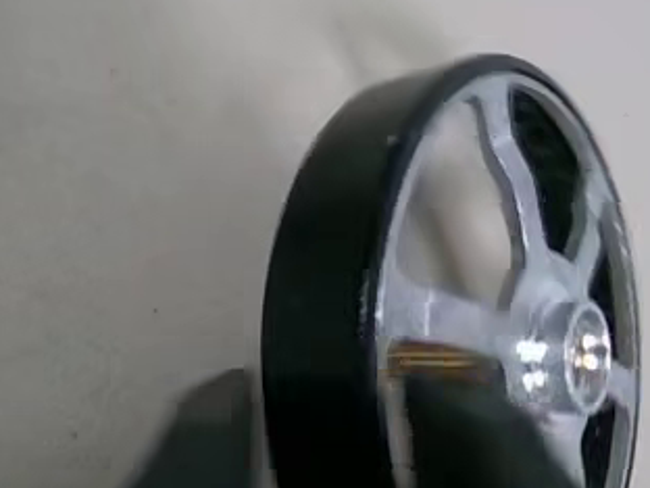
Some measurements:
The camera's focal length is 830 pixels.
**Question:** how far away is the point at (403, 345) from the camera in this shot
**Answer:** roughly 9.8 cm

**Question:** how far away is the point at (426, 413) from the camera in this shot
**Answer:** roughly 8.4 cm

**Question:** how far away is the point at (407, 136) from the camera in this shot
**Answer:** roughly 9.4 cm

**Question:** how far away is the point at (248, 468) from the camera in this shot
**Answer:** roughly 7.3 cm

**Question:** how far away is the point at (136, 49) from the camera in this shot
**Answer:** roughly 12.2 cm

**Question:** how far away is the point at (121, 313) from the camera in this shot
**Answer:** roughly 10.8 cm

